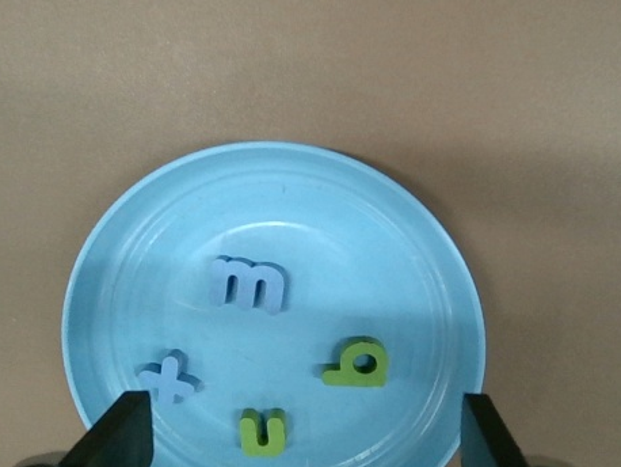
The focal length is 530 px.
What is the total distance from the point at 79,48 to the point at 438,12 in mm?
170

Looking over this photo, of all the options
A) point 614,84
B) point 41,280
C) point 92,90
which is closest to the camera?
point 614,84

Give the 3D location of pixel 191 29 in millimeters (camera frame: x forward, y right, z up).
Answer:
(247, -55, 96)

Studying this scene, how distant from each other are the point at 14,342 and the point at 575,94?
311 millimetres

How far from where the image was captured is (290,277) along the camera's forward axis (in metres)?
0.264

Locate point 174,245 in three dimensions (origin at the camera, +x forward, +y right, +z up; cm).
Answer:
(26.3, -6.7, -0.6)

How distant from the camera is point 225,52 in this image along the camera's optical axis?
0.814 ft

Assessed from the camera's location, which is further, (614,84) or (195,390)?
(195,390)

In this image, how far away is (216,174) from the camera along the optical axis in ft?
0.812

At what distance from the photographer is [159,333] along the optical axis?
275 mm

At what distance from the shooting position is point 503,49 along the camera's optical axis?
0.237 meters

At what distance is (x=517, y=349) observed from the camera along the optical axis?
0.870 feet

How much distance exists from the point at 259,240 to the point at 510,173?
126 mm

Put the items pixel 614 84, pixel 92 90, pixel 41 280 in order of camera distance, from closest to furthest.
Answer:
pixel 614 84 → pixel 92 90 → pixel 41 280

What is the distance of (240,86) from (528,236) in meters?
0.158

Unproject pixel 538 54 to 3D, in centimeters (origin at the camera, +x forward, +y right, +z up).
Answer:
(23.6, 10.6, 8.3)

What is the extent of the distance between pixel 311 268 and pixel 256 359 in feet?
0.184

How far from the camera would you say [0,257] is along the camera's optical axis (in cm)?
27.8

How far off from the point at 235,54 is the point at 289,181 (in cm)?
6.5

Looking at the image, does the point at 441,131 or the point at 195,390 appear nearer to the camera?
the point at 441,131

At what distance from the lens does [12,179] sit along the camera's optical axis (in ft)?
0.885

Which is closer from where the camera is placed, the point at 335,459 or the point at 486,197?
the point at 486,197

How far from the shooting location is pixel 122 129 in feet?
0.853
